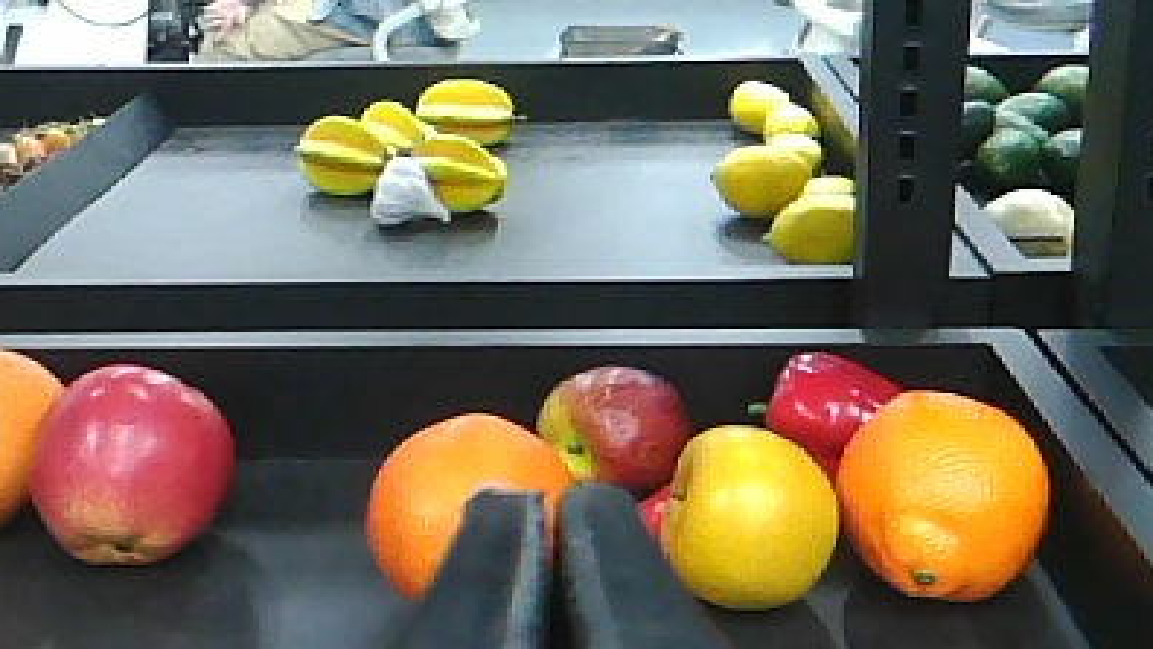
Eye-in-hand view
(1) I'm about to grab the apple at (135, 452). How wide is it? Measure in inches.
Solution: That'd be about 3.6in.
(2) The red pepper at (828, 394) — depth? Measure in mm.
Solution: It's roughly 744mm from the lens.
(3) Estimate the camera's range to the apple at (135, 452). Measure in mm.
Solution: 678mm or so.
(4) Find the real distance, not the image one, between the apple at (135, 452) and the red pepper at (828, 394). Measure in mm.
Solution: My estimate is 346mm.
